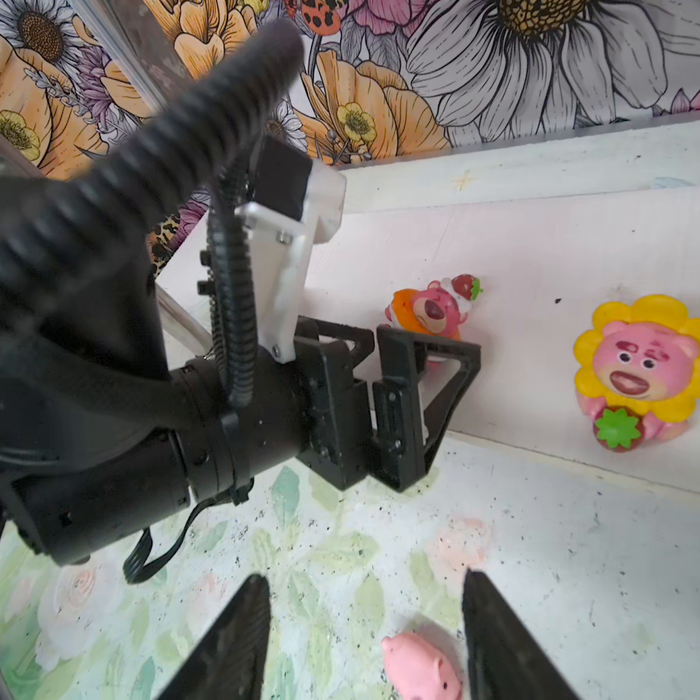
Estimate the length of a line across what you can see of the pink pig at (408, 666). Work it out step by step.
Real size ≈ 4.0 cm
Opposite edges: (384, 666), (451, 666)
Size in the image = 451 − 384 = 67 px
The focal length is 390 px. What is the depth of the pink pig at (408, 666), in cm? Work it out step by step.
Distance = focal length × real size ÷ size in the image = 390 × 4.0 ÷ 67 = 23.3 cm
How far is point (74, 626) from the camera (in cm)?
38.4
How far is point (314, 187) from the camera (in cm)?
17.2
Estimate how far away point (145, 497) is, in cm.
14.2
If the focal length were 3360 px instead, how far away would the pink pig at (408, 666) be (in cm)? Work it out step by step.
Distance = focal length × real size ÷ size in the image = 3360 × 4.0 ÷ 67 = 200.6 cm
